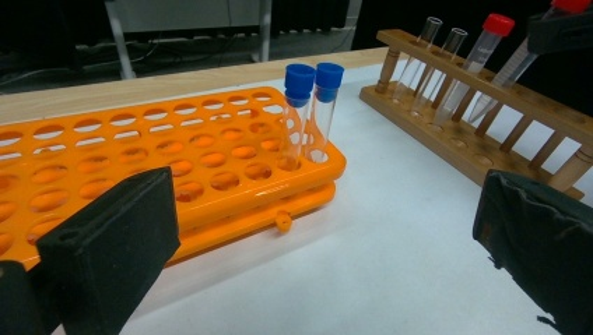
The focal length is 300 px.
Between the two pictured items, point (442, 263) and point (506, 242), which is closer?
point (506, 242)

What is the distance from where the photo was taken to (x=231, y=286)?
0.188 meters

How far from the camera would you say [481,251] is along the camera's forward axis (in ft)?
0.759

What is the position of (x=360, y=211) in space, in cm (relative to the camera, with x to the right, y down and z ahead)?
(5.2, 3.5, 24.8)

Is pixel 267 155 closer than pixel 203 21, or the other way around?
pixel 267 155

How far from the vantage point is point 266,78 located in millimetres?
449

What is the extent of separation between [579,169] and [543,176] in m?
0.059

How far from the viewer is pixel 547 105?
243mm

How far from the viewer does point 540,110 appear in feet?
0.771

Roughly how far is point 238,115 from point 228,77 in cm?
21.8

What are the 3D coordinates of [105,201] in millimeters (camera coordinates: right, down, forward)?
(-42, 7, 66)

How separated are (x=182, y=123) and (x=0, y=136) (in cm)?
11.2

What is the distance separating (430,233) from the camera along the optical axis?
9.41 inches

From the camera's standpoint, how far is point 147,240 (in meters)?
0.072

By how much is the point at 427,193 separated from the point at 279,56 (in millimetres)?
1920

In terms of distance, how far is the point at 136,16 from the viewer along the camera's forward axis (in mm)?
1399

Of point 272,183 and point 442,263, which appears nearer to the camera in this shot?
point 272,183

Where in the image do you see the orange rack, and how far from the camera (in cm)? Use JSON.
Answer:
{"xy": [174, 155], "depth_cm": 19.9}
